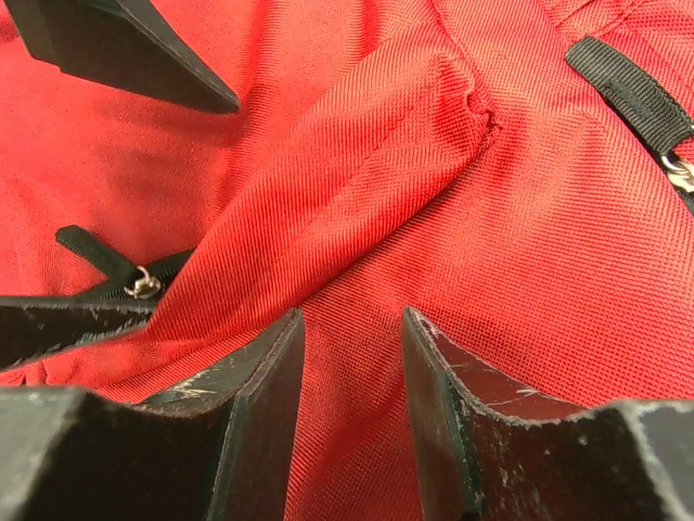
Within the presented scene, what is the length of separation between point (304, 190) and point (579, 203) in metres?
0.09

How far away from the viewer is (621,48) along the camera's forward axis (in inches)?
5.36

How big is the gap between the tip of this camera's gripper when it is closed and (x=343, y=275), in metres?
0.02

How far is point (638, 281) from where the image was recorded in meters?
0.12

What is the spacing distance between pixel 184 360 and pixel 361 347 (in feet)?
0.24

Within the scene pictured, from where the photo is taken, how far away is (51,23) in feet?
0.45

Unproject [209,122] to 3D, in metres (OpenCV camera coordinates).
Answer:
(-0.067, -0.066, 0.194)

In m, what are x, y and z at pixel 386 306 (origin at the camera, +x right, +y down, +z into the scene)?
(0.011, 0.014, 0.150)

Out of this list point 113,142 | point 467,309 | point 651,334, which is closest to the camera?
point 651,334

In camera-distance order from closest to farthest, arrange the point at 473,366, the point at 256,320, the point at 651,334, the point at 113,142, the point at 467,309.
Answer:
the point at 473,366, the point at 651,334, the point at 467,309, the point at 256,320, the point at 113,142

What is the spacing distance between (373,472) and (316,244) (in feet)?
0.26

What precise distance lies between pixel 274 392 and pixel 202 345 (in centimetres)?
7.9

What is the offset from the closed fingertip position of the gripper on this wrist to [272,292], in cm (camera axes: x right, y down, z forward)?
(-2.8, -0.9, 0.3)

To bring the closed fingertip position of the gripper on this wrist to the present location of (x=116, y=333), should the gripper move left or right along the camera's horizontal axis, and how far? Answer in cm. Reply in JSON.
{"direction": "left", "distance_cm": 7.3}

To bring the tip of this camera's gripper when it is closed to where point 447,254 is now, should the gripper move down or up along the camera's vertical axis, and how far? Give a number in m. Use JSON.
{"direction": "up", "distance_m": 0.022}

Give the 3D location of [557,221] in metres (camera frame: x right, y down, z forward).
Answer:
(0.061, -0.014, 0.128)

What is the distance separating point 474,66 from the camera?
14.3cm

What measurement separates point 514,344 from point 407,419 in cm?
4.3

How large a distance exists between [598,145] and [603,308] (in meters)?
0.05

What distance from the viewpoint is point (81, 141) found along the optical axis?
211 millimetres

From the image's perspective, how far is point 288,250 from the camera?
0.15 m

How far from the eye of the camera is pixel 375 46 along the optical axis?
166 millimetres

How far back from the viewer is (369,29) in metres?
0.17

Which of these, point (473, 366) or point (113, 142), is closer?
point (473, 366)

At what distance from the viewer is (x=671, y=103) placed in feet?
0.41

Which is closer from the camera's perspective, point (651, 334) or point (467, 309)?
point (651, 334)

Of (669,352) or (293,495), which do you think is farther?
(293,495)
